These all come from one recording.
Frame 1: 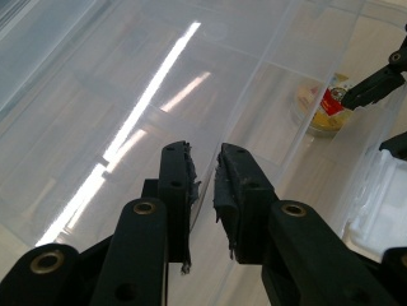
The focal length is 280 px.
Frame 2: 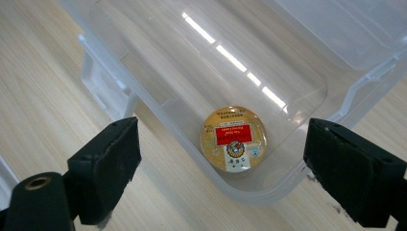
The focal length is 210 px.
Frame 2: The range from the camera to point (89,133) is 24.6 cm.
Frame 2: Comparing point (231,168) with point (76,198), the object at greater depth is point (231,168).
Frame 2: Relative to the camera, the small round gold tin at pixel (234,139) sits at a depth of 21.4 cm.
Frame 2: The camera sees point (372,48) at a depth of 26.8 cm.
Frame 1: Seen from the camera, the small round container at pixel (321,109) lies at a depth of 30.7 cm.
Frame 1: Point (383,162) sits 20.5 cm from the camera.
